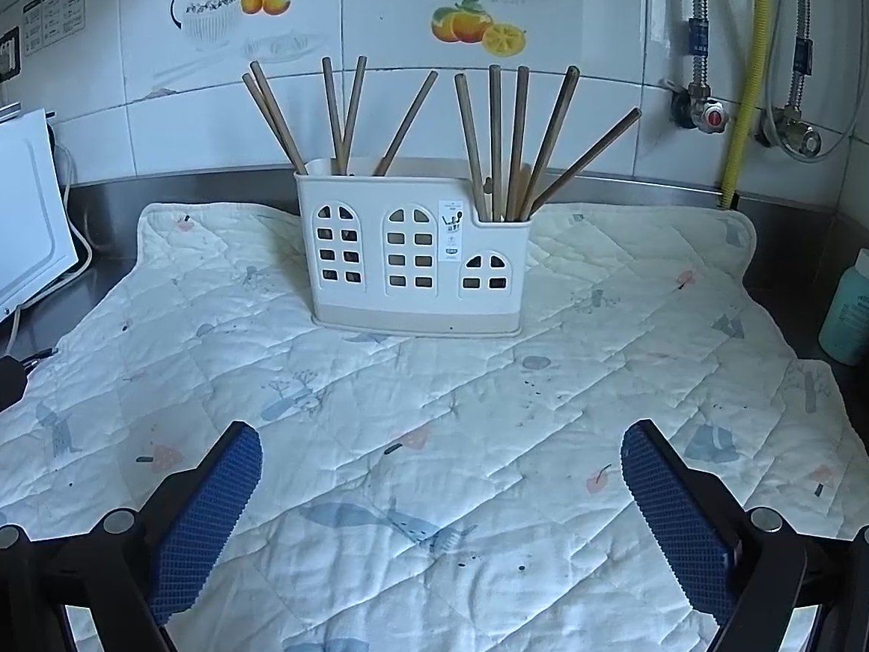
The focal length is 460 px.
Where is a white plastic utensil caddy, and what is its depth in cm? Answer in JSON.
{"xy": [400, 253], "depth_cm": 37.4}
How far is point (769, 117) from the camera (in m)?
0.397
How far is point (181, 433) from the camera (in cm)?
29.0
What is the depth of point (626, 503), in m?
0.247
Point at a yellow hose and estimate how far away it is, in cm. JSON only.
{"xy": [745, 108], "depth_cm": 40.5}
